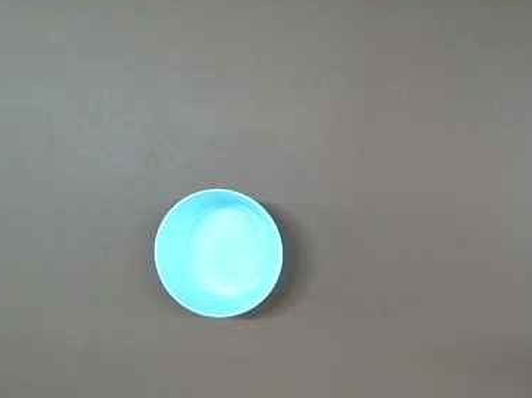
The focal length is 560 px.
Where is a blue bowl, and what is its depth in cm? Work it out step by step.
Location: (218, 249)
Opposite edges: (218, 189), (218, 317)
Size in pixels = 317 - 189 = 128 px
Actual size ≈ 12.2 cm
Distance = focal length · actual size / size in pixels = 560 · 12.2 / 128 = 53.4 cm
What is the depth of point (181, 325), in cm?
56.8
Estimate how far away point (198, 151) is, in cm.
55.2
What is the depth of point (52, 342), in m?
0.572
